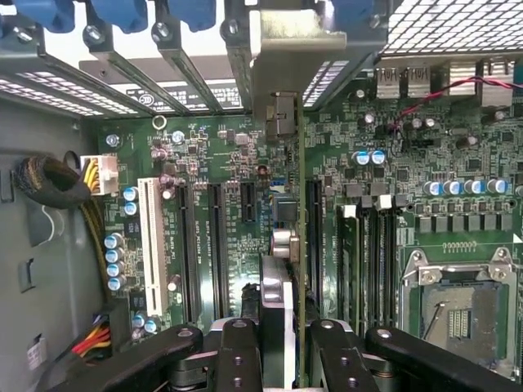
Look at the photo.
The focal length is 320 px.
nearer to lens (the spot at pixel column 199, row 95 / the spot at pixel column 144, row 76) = the spot at pixel column 144, row 76
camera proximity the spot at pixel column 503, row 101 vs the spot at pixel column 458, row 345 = the spot at pixel column 503, row 101
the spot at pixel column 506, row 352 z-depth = 8 in
